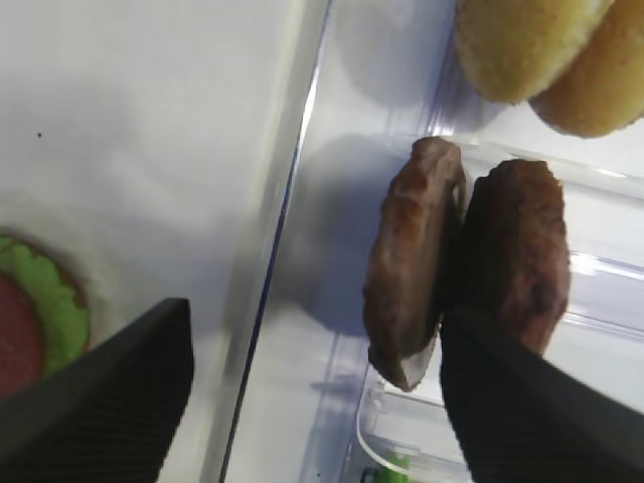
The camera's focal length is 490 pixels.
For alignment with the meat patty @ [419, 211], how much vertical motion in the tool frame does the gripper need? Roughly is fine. up: 2 cm
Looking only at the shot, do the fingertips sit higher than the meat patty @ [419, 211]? no
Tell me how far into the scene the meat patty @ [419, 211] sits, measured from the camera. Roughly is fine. around 15 cm
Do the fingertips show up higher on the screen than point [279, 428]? yes
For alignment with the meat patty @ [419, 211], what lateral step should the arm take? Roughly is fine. right: 3 cm
